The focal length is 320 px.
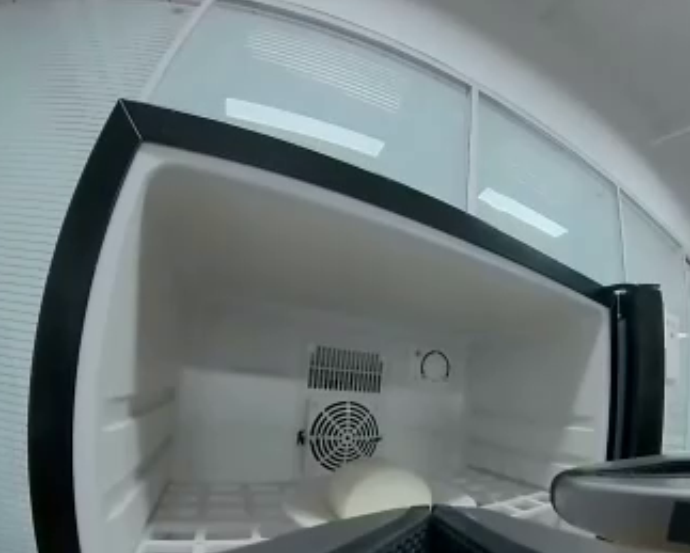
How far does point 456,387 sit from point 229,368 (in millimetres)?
279

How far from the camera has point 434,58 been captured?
4.036ft

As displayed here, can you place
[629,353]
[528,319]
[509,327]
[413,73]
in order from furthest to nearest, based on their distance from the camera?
[413,73]
[509,327]
[528,319]
[629,353]

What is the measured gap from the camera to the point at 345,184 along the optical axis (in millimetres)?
166

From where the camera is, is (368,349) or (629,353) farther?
(368,349)

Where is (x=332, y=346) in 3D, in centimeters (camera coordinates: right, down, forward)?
(-1.6, 7.7, 35.6)

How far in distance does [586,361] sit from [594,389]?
29 mm

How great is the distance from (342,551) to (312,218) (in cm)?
14.8

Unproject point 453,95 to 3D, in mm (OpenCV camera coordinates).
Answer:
(398, -755, 1226)

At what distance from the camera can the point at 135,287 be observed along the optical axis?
146mm

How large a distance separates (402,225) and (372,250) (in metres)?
0.032

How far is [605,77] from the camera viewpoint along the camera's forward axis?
1769 mm

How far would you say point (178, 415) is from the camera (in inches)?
11.07

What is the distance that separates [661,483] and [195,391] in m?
0.359

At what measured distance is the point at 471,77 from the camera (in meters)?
1.271

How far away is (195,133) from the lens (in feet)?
0.484

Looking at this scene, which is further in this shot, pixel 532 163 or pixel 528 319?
pixel 532 163

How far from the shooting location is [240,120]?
92.5 cm

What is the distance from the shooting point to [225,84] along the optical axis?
0.949 metres

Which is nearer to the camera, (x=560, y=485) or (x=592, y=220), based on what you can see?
(x=560, y=485)

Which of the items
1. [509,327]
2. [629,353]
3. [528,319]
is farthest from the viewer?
[509,327]

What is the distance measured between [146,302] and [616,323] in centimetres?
36.0

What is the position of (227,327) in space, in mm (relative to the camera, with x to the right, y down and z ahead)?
(-118, 48, 325)
